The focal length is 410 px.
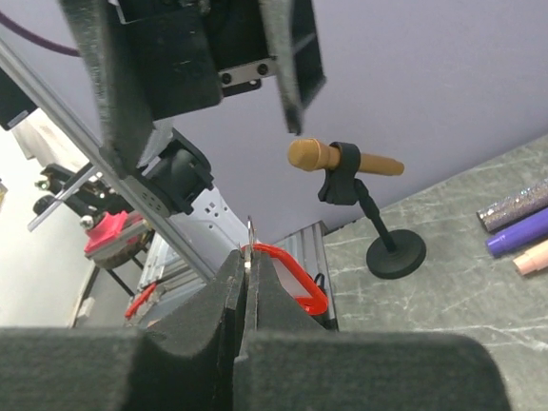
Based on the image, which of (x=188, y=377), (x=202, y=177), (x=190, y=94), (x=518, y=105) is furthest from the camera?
(x=518, y=105)

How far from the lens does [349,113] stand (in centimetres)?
80.7

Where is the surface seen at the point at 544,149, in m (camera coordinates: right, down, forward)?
(0.506, -0.104, 0.776)

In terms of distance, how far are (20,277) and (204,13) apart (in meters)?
3.039

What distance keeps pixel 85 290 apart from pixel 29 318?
546mm

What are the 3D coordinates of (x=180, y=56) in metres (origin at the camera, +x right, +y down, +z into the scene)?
(-0.048, -0.076, 0.208)

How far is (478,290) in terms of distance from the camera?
0.632m

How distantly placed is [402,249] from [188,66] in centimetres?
62.7

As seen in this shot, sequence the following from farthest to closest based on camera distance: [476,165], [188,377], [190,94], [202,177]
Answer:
[476,165] > [202,177] > [190,94] > [188,377]

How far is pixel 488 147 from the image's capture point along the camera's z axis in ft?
2.790

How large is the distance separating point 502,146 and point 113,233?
1251mm

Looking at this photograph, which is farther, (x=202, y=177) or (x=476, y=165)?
(x=476, y=165)

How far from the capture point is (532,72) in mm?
769

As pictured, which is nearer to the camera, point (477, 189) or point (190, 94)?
point (190, 94)

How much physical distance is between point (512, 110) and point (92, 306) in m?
2.935

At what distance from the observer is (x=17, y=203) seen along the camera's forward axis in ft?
9.660

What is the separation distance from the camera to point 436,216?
2.592 feet

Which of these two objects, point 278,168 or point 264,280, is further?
point 278,168

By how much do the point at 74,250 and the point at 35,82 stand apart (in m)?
2.816

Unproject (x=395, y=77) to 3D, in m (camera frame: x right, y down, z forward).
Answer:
(0.225, -0.238, 0.770)

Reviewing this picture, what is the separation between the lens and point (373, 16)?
0.711 meters

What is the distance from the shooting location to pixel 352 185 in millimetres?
655

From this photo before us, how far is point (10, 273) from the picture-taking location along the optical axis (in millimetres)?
2650
